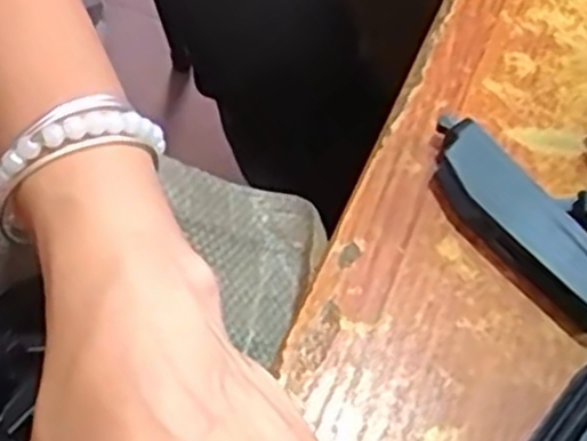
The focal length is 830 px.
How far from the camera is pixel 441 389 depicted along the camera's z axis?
25.3 cm

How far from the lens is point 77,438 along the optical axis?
206mm

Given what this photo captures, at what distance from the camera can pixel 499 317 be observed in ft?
0.86

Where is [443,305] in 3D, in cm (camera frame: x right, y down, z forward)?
(4.4, 2.5, 26.3)

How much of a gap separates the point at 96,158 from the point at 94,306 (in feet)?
0.19

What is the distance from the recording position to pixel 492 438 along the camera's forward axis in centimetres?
24.7

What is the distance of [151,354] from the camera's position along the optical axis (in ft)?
0.72

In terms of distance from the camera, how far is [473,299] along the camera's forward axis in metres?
0.26

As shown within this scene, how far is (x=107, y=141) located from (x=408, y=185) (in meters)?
0.10

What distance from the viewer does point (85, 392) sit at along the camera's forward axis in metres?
0.21

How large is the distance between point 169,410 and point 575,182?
15.6 cm

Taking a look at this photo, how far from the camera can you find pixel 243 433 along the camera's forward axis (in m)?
0.21

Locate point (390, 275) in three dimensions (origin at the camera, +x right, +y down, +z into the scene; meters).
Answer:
(0.029, 0.016, 0.266)

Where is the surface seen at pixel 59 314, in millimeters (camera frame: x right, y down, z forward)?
(-66, 26, 232)

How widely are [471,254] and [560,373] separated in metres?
0.04

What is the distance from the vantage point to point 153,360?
0.22m

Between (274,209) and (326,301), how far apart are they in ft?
0.64
